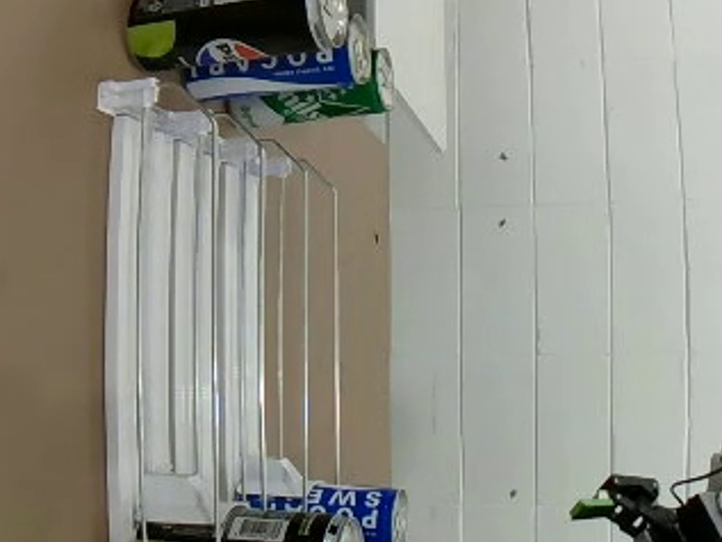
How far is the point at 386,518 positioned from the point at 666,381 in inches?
63.50

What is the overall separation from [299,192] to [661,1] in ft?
5.557

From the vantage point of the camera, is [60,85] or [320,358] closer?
[60,85]

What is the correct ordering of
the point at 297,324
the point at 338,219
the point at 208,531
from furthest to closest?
the point at 338,219, the point at 297,324, the point at 208,531

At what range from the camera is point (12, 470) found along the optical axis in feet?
1.309

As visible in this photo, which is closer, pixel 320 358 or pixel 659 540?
pixel 659 540

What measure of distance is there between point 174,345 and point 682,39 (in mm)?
1936

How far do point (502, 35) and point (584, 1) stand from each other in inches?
9.82

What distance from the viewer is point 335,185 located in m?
0.928

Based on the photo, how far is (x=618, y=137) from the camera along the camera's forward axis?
210.7 cm

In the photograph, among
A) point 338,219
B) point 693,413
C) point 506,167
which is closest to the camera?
point 338,219

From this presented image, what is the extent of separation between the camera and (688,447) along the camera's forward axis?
6.463 ft

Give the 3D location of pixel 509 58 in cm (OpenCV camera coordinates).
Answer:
(39.7, -59.0, 220.0)

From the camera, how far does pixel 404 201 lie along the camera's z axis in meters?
2.232

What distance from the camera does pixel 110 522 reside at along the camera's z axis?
48.0 cm

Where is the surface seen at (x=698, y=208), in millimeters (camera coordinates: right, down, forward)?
(874, -174, 2033)

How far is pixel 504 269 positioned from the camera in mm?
2152

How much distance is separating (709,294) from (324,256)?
1459mm

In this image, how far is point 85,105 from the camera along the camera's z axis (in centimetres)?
47.0

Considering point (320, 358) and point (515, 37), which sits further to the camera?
point (515, 37)

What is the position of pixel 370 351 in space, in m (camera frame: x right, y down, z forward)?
(0.011, 0.102, 1.046)

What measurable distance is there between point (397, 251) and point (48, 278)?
1.807 m

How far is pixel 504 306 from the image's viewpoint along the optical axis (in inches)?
84.32
